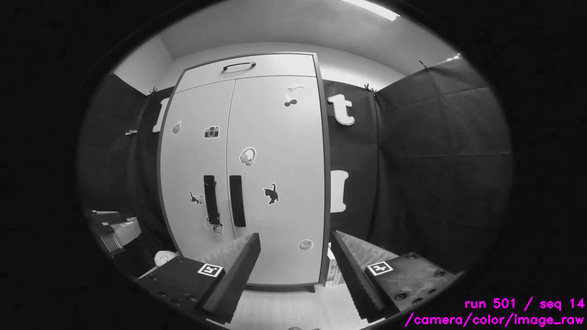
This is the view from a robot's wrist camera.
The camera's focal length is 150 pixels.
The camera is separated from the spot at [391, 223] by 775 millimeters.
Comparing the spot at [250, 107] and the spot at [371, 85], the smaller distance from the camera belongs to the spot at [250, 107].
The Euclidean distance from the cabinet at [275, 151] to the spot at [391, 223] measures 948 millimeters.
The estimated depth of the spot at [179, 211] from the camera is 336 millimeters.
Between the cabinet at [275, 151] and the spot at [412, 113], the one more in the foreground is the cabinet at [275, 151].
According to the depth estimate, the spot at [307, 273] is 368 millimeters from the camera.
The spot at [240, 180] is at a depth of 328 millimeters.
